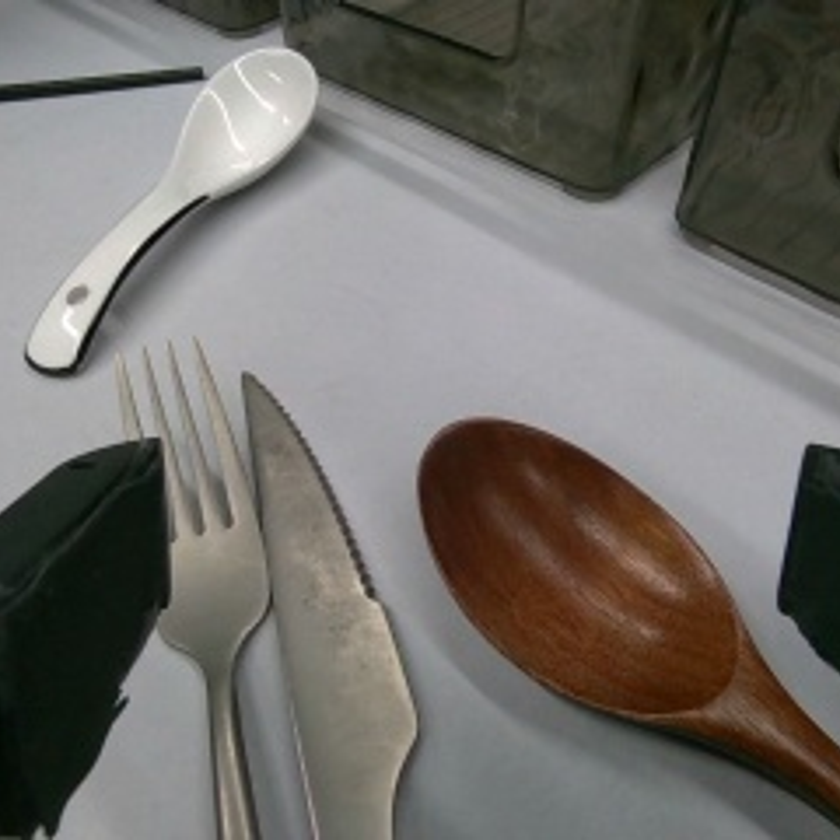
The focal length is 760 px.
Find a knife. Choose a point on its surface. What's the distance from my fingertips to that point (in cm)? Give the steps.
Where the fingertips would meet: at (458, 464), depth: about 11.2 cm
Knife: at (341, 652), depth: about 13.7 cm
Forward = object depth - fingertip depth = 13.7 - 11.2 = 2.5 cm
Right of the fingertips: about -1.9 cm
Down from the fingertips: about 3.5 cm
Total distance = sqrt(forward^2 + right^2 + down^2) = sqrt(2.5^2 + (-1.9)^2 + 3.5^2) = 4.7 cm
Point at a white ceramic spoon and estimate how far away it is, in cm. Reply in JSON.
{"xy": [246, 124], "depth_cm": 23.7}
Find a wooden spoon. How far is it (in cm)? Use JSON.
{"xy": [582, 579], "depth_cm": 13.3}
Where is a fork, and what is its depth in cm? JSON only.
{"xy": [222, 586], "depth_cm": 14.7}
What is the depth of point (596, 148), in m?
0.21
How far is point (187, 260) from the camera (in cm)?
21.7
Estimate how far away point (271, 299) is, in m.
0.20
